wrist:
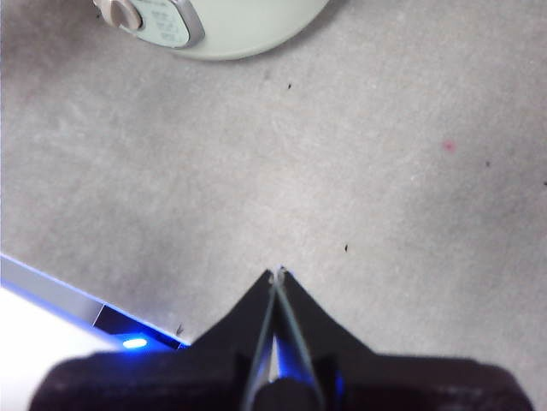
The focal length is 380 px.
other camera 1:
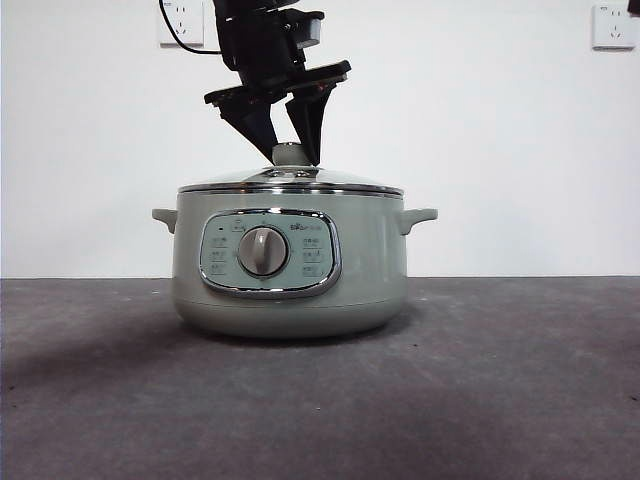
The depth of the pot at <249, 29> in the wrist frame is 0.331 m.
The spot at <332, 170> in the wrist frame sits 0.360 m from the camera.
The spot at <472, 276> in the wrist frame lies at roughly 0.333 m from the camera.
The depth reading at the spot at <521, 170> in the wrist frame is 0.349 m.
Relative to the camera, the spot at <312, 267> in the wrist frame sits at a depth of 0.343 m.
